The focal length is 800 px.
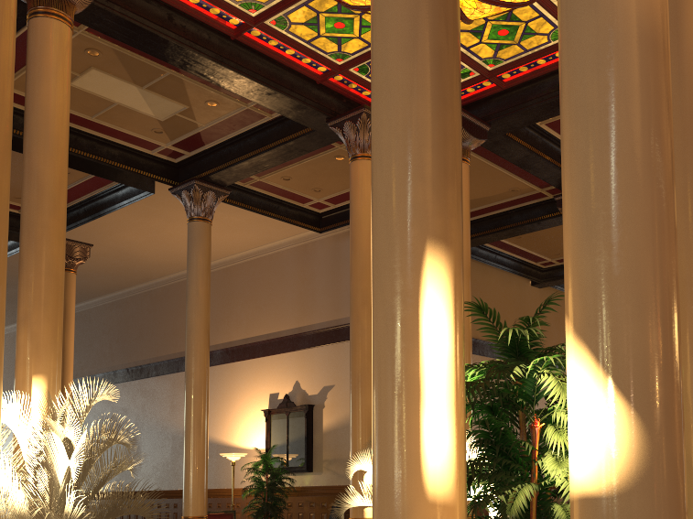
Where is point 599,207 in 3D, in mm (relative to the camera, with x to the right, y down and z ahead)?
(751, -159, 2392)

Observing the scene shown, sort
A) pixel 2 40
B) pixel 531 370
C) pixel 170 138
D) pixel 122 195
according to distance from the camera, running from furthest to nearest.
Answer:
pixel 122 195, pixel 170 138, pixel 2 40, pixel 531 370

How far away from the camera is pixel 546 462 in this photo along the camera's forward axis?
10.3 ft

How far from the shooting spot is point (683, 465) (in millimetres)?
2200

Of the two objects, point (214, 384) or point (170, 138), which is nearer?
point (170, 138)

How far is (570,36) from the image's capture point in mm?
2619

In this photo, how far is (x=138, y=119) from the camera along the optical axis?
11.4 m

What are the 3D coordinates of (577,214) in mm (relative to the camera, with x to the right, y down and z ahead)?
(701, -140, 2449)

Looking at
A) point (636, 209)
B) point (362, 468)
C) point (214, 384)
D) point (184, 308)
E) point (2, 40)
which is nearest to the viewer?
point (636, 209)

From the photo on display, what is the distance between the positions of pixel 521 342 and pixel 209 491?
14.8 meters

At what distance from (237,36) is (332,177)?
415cm

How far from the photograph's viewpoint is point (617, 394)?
7.26ft

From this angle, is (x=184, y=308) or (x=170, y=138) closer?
(x=170, y=138)

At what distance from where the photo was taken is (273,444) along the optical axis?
618 inches

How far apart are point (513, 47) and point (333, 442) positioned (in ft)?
26.3

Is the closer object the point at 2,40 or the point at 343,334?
the point at 2,40

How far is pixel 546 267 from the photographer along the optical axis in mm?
18053

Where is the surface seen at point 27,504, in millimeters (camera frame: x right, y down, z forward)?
(-2478, 1915, 6283)

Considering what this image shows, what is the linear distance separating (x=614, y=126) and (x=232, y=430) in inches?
600

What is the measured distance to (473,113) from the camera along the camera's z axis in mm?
10743

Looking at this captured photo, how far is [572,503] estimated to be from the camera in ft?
7.46

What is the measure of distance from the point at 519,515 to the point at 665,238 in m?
1.45

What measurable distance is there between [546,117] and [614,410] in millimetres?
8676
